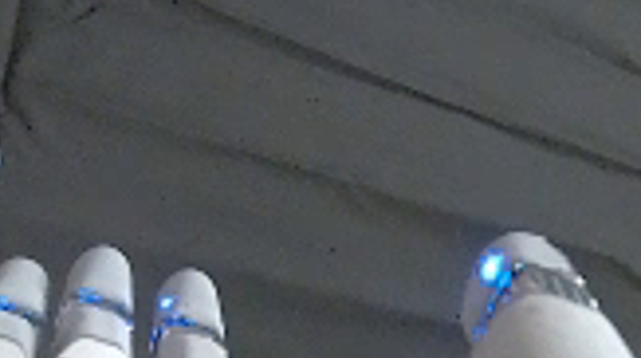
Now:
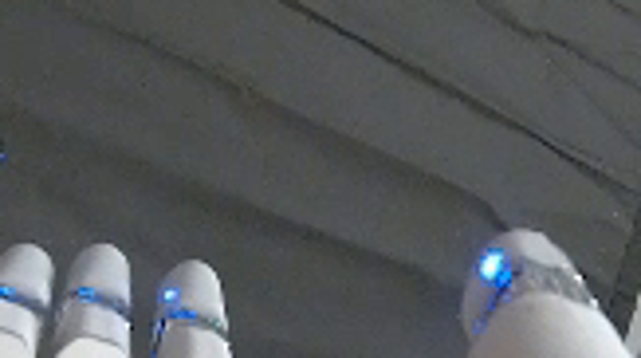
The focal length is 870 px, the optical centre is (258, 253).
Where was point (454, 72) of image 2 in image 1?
[572, 129]
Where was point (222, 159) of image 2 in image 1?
[338, 262]
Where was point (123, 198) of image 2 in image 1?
[241, 320]
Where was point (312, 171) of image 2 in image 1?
[433, 259]
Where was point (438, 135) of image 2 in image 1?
[563, 199]
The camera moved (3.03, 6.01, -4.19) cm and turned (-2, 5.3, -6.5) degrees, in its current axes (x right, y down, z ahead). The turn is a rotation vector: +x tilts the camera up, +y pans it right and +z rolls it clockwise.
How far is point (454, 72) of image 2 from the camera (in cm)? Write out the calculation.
In image 1: (572, 129)
Lens distortion: small, but non-square pixels can throw off triangulation
Estimated depth ~ 84.1 cm
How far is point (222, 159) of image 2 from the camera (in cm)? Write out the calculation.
In image 1: (338, 262)
Lens distortion: small, but non-square pixels can throw off triangulation
Estimated depth ~ 74.2 cm
